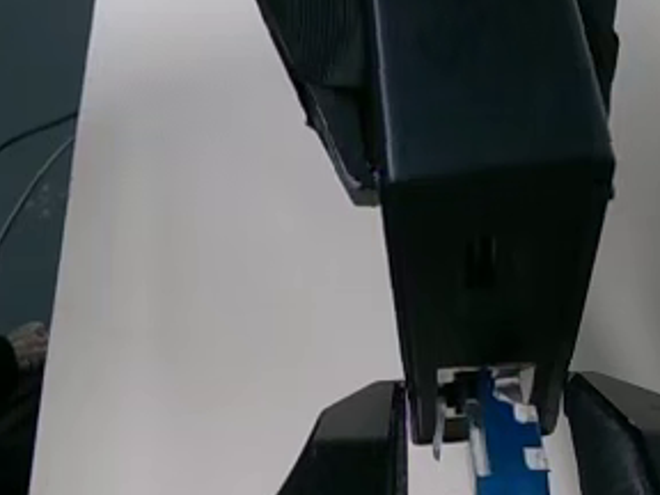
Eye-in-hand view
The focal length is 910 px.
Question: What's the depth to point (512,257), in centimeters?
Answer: 8.0 cm.

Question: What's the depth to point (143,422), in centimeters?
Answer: 25.3 cm.

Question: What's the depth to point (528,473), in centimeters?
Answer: 8.8 cm.

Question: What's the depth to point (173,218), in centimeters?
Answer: 29.9 cm.

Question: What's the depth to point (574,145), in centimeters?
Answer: 7.3 cm.

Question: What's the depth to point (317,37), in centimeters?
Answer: 9.3 cm.

